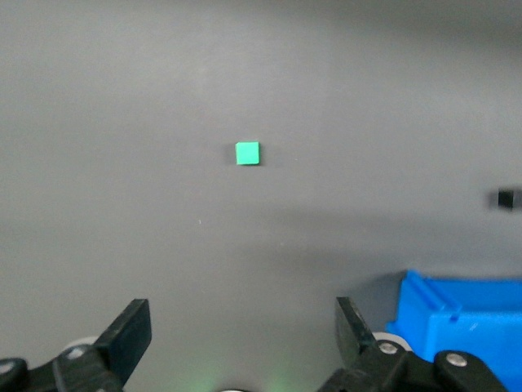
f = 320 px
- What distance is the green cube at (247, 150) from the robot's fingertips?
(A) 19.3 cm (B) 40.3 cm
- (B) 40.3 cm
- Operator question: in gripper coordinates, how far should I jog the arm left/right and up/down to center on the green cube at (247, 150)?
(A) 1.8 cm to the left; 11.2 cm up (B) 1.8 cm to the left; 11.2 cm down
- (A) 1.8 cm to the left; 11.2 cm up
